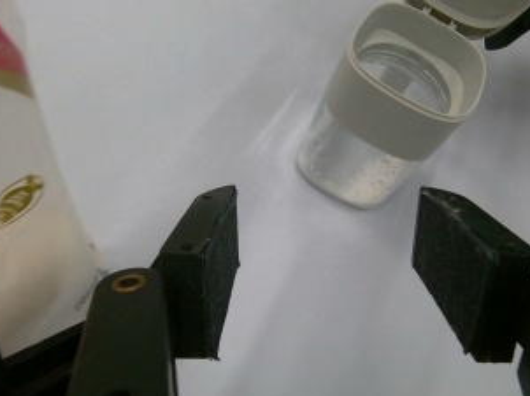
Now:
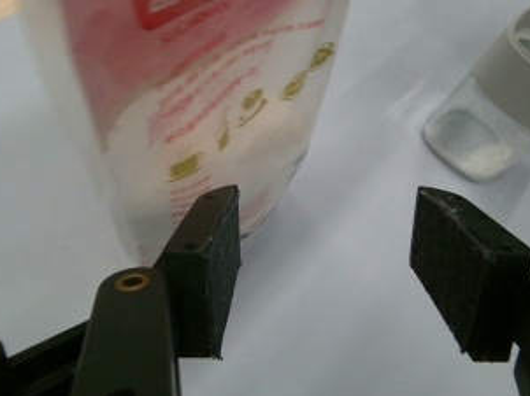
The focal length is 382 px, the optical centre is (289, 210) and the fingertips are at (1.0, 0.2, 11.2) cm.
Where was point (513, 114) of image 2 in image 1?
[378, 144]
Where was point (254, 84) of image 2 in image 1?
out of view
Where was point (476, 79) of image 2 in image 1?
[330, 109]
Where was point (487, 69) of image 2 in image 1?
[336, 97]
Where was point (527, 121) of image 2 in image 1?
[395, 150]
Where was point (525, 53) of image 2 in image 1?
[371, 76]
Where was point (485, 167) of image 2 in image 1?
[369, 195]
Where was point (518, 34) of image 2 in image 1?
[369, 42]
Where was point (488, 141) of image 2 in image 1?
[366, 168]
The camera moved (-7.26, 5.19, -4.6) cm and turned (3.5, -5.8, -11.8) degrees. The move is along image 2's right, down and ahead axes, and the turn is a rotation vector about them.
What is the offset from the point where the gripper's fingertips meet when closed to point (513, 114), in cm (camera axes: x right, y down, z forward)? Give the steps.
In image 1: (378, 144)
Lens distortion: small
Corrected for the turn = (378, 144) rotated by (-3.5, 5.8, 11.8) degrees = (428, 190)
Parallax in x = 428 - 513 = -85 px
Pixels from centre = 428 - 289 = 139 px
Depth = (focal length * move right - pixels from centre * move ahead) / parallax = (382 * (-7.26) - 139 * (-4.6)) / (-85) = (-2773.32 - (-639.4)) / (-85) = -2133.92 / (-85) = 25.1 cm
Right of the camera = (x - centre x) * depth / focal length = (513 - 289) * 25.1 / 382 = 14.7 cm
Down from the camera = (y - centre y) * depth / focal length = (114 - 210) * 25.1 / 382 = -6.3 cm
From the fingertips = (right, down, depth) - fingertips = (14.7, -6.3, 25.1) - (1.0, 0.2, 11.2) = (13.7, -6.5, 13.9) cm
Would the fingertips close on that exact spot? no
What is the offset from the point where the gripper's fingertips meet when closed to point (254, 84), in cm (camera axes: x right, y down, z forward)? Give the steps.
In image 1: out of view, so can't triangulate
Estimated depth: about 13.3 cm
Right of the camera = (x - centre x) * depth / focal length = (254 - 289) * 13.3 / 382 = -1.2 cm
Down from the camera = (y - centre y) * depth / focal length = (84 - 210) * 13.3 / 382 = -4.4 cm
From the fingertips = (right, down, depth) - fingertips = (-1.2, -4.4, 13.3) - (1.0, 0.2, 11.2) = (-2.2, -4.6, 2.1) cm
Would the fingertips close on that exact spot? no
